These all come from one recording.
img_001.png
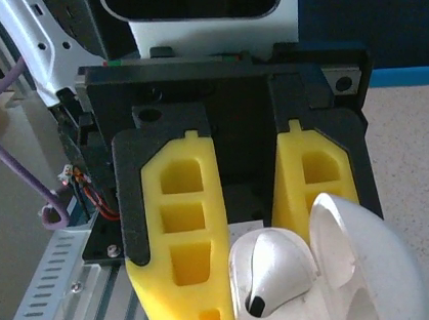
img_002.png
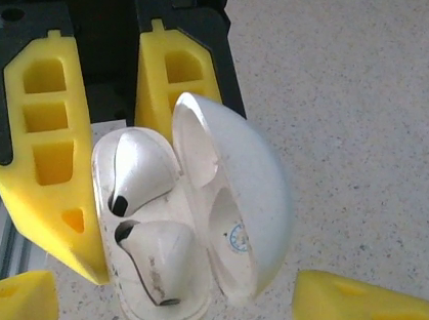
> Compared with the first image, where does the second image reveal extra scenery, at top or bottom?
Bottom.
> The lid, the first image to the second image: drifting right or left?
Left.
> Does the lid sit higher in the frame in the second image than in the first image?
Yes.
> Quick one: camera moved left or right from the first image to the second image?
Right.
